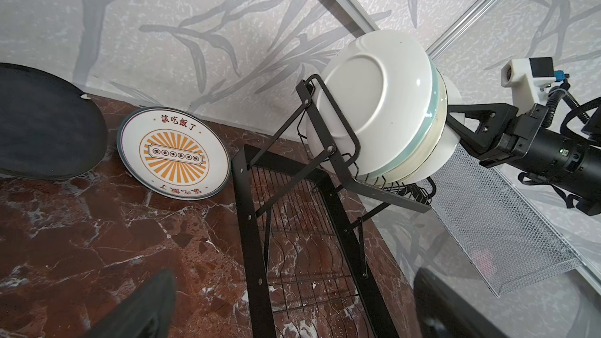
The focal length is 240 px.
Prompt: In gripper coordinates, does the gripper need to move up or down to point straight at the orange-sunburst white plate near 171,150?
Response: You'd move down.

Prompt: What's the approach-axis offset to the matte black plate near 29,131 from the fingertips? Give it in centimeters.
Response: 23 cm ahead.

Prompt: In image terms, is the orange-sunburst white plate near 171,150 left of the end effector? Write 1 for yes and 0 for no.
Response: 1

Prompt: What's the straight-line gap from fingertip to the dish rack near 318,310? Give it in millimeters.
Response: The gap is 430 mm.

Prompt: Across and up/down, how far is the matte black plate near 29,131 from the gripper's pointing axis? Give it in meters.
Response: You'd move 0.34 m left and 0.04 m down.

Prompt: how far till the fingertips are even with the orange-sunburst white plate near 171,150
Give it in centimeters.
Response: 34 cm ahead.

